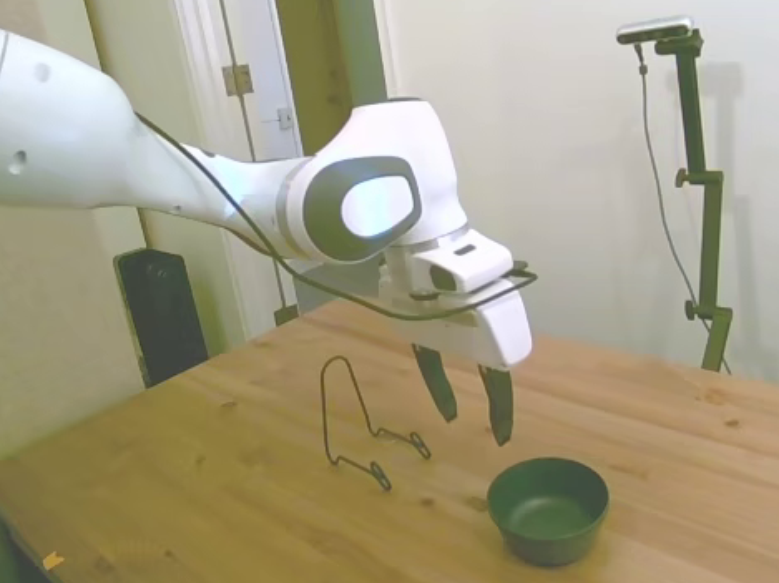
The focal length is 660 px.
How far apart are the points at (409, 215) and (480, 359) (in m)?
0.163
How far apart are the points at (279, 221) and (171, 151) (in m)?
0.106
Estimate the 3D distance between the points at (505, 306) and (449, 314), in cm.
7.3
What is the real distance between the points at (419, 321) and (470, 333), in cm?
8.4
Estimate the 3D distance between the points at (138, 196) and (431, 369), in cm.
34.4
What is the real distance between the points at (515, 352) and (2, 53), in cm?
43.7
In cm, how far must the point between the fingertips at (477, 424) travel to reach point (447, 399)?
4.5
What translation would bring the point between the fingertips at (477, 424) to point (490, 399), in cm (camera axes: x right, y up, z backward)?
1.0, 4.2, 5.7
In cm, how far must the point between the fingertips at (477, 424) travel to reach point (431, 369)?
7.5
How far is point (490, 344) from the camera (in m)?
0.592
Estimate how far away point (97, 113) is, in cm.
41.6
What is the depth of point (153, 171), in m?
0.536
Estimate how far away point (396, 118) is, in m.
0.580
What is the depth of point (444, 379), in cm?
71.6
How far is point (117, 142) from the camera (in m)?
0.433
